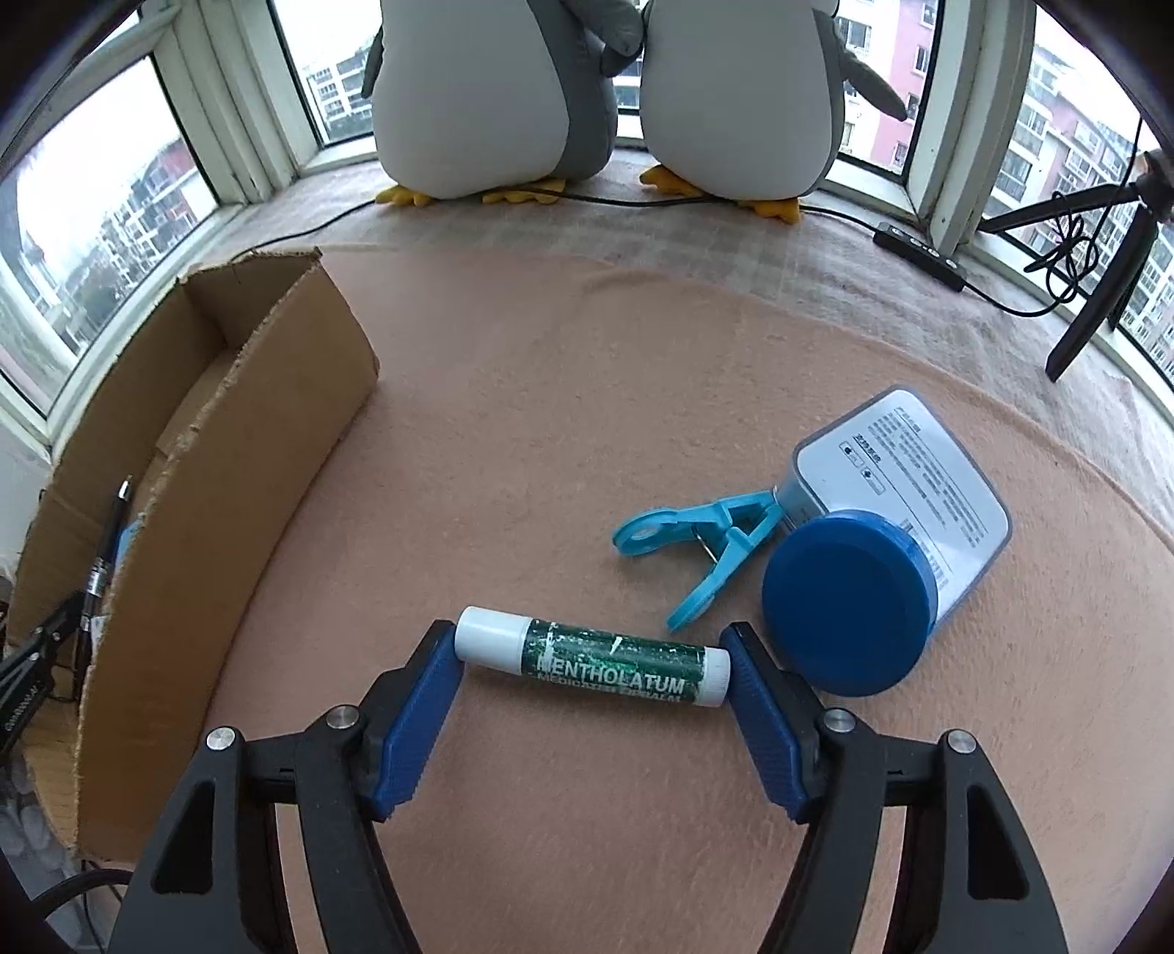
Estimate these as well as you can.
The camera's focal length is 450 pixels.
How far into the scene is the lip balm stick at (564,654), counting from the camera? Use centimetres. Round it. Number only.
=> 11
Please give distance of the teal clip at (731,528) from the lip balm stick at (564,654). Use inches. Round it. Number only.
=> 2
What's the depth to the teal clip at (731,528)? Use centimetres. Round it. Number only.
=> 12
